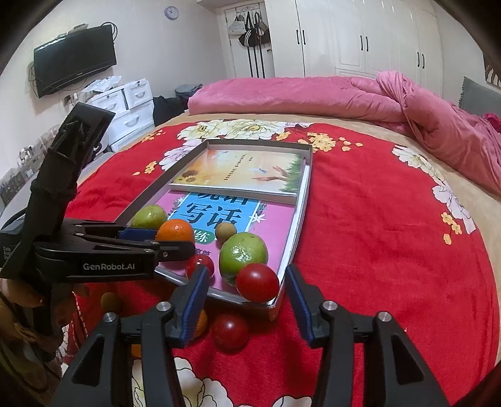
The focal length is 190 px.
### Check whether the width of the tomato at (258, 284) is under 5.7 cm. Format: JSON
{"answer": true}

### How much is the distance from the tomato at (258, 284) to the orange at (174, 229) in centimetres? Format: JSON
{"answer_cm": 10.4}

